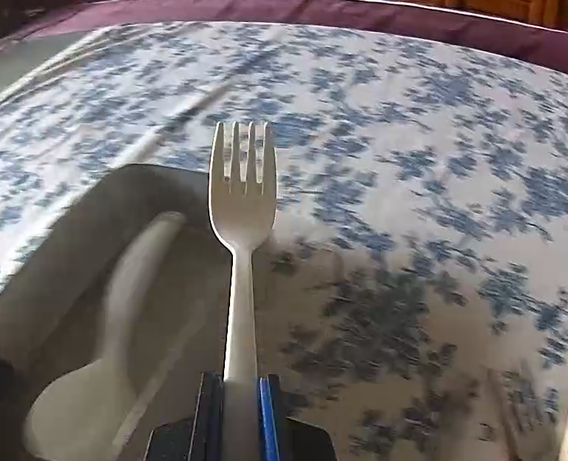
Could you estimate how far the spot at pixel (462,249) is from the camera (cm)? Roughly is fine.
approx. 29 cm
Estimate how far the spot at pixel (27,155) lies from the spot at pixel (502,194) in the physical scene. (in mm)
approx. 463 mm
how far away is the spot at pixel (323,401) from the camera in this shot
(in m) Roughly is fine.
approx. 0.22 m
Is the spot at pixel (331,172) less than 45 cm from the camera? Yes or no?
yes
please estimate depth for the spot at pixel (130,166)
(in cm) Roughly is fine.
approx. 29 cm
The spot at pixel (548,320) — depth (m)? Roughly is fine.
approx. 0.24 m
